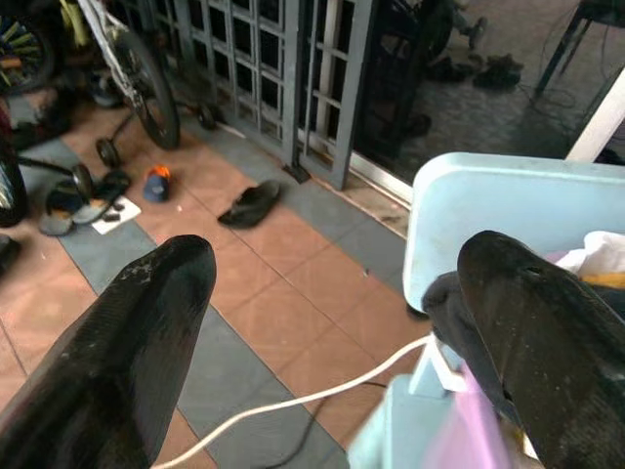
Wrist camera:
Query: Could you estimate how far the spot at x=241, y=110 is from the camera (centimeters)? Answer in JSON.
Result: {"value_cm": 137.1}
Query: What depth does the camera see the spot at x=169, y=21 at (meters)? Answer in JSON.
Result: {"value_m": 1.412}
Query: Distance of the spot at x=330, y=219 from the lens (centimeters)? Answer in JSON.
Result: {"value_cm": 116.2}
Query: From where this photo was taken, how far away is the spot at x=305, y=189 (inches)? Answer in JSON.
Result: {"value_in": 48.9}
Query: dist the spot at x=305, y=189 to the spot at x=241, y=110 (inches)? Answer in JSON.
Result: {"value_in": 15.3}
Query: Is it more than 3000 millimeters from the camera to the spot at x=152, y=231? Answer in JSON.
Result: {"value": false}
